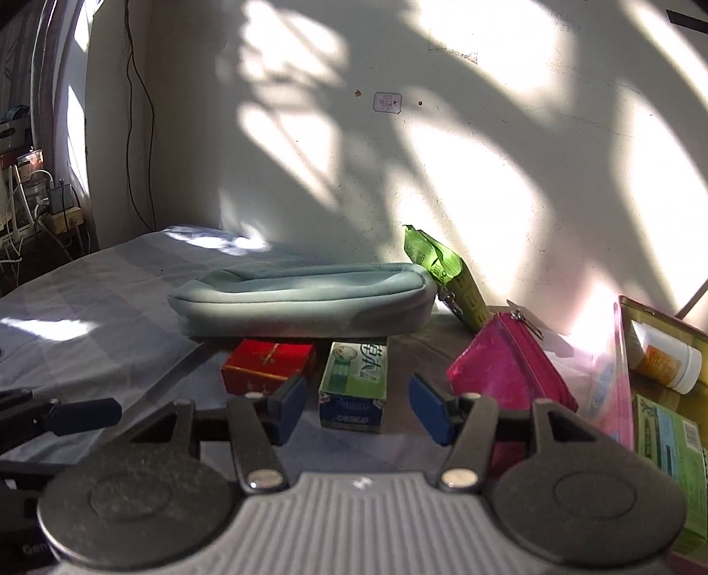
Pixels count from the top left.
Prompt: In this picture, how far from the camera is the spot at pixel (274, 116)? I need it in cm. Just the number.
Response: 39.7

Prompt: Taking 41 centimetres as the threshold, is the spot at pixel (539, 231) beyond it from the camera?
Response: no

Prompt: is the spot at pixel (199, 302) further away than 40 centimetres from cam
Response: no

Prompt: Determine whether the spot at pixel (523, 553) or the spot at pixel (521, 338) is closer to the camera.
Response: spot at pixel (523, 553)

